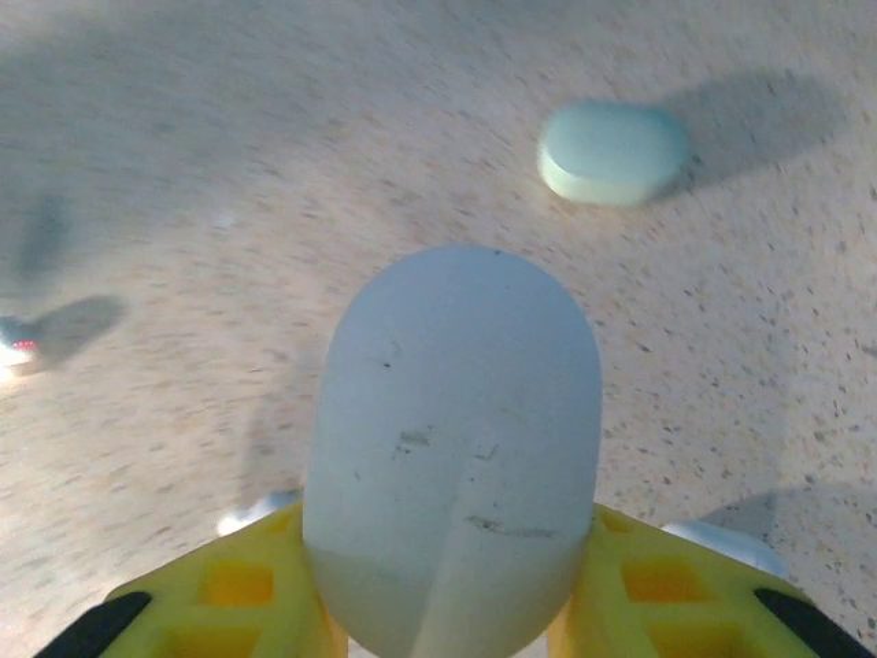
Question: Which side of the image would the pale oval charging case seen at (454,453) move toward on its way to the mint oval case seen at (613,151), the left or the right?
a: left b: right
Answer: b

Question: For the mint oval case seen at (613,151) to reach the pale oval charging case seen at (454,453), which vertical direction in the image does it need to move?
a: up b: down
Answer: b

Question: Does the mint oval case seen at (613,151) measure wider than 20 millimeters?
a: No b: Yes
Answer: b

